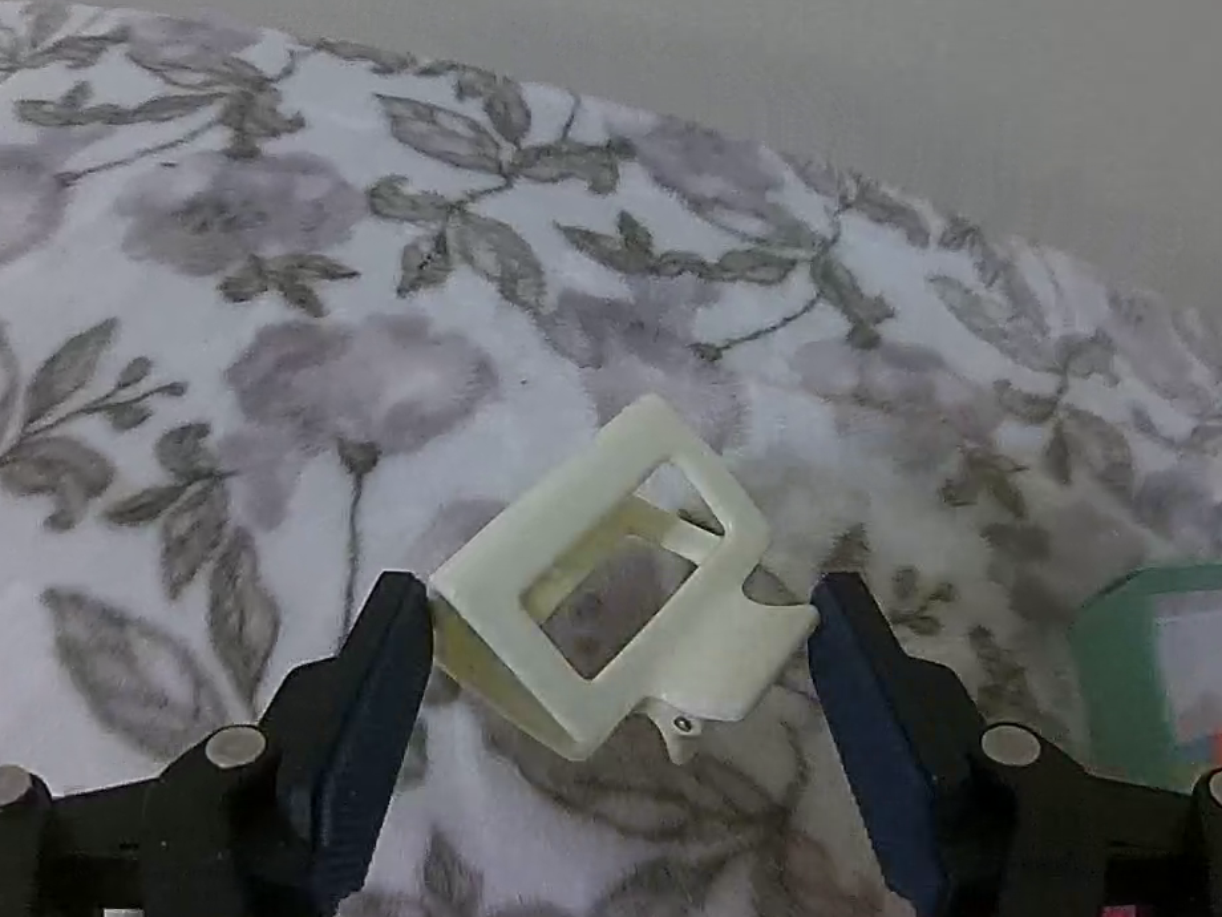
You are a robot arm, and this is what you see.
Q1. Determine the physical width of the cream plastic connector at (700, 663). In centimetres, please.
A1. Approx. 5.3 centimetres.

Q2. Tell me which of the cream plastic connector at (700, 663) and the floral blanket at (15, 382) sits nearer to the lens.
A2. The cream plastic connector.

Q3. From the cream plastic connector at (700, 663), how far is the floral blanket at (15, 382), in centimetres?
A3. Approx. 17.8 centimetres.

